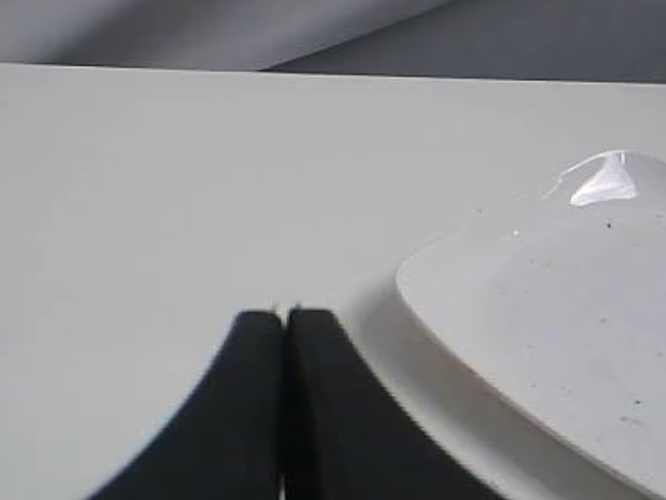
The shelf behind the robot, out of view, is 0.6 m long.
How far is the surface at <459, 31> from me, looking through this camera? No need to be exact.
=> Approx. 70 cm.
I'd like to know which is nearer the camera: the surface at <659, 17> or the surface at <217, 327>.
=> The surface at <217, 327>.
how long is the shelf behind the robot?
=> The shelf behind the robot is 0.6 m long.
What's the depth to the glossy plate @ <657, 361>? No need to be exact.
=> Approx. 36 cm.
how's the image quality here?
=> Soft and slightly blurry, low detail
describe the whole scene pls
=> A white, shiny plate with a few dark specks sits on a white surface, cut off by the right edge of the frame. Dark gripper fingers come up from the bottom, close together. Behind the surface there's a grey background.
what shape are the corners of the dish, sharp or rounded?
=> The corner in view is rounded.
